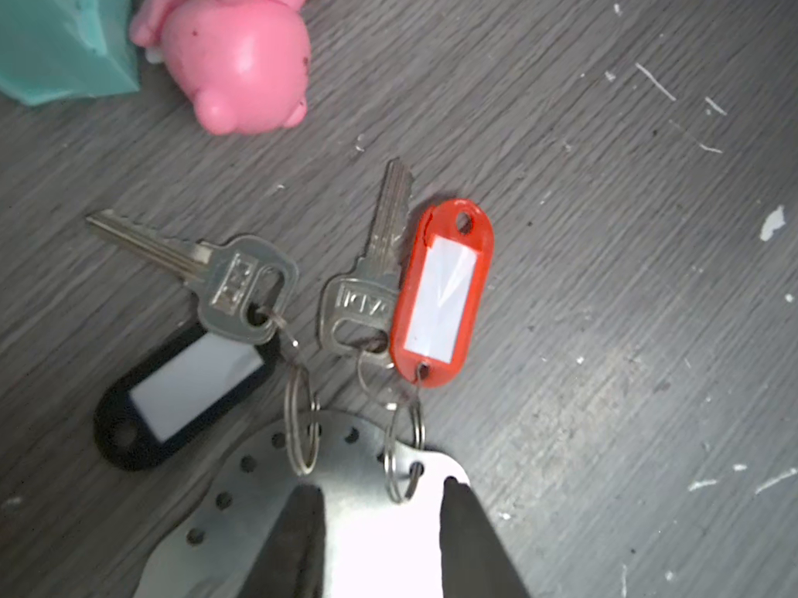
**open gripper how much for the red tag (cm)? Return JSON.**
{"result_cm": 2.2}

**how far away is the metal key seen at (222, 273) from the camera in this shot
Report lengths in cm. Return JSON.**
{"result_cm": 13.3}

**camera to the red tag distance pls
Report lengths in cm. Return JSON.**
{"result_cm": 14.1}

